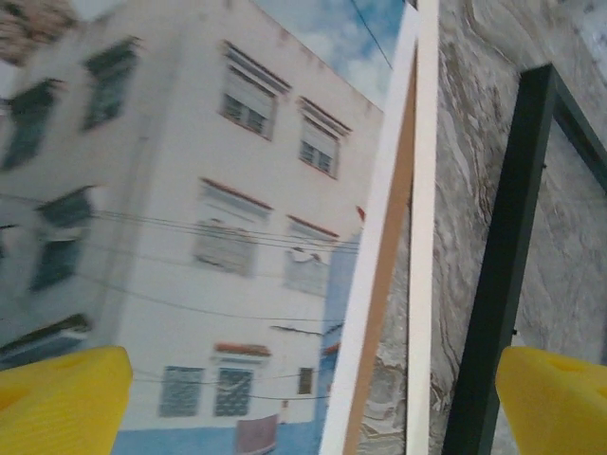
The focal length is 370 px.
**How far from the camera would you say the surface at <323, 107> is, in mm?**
200 millimetres

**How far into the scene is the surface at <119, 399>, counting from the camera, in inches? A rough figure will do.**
4 inches

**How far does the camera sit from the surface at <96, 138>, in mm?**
136 millimetres

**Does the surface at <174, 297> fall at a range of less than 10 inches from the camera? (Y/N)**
Y

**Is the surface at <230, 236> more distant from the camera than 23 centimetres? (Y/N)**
N

